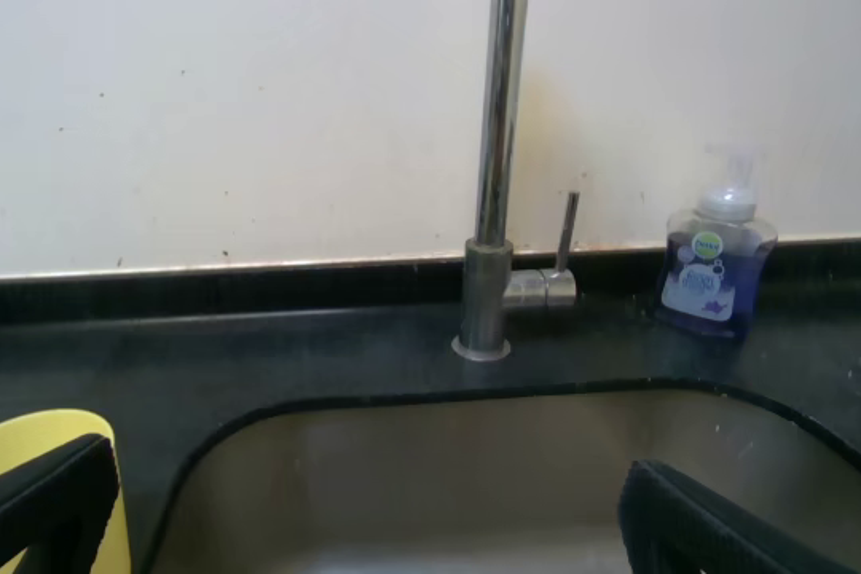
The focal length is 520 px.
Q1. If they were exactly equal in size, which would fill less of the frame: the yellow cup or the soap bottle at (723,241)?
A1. the soap bottle

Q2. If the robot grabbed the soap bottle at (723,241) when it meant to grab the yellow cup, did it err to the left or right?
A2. right

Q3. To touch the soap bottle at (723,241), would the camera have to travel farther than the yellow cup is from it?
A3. yes

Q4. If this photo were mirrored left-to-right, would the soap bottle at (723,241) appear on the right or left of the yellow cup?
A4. left

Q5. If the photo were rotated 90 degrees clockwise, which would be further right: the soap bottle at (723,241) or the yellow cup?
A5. the soap bottle

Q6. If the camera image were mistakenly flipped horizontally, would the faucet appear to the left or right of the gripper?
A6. left

